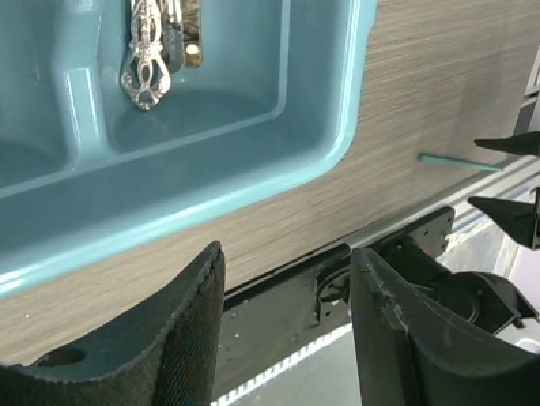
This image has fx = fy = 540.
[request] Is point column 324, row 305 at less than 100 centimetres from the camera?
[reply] yes
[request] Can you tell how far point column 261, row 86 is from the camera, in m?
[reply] 0.309 metres
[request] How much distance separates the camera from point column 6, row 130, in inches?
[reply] 10.3 inches
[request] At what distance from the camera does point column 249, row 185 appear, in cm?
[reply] 27.0 centimetres
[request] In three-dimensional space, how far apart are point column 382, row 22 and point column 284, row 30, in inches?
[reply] 5.8 inches
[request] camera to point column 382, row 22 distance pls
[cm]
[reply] 39.9 centimetres
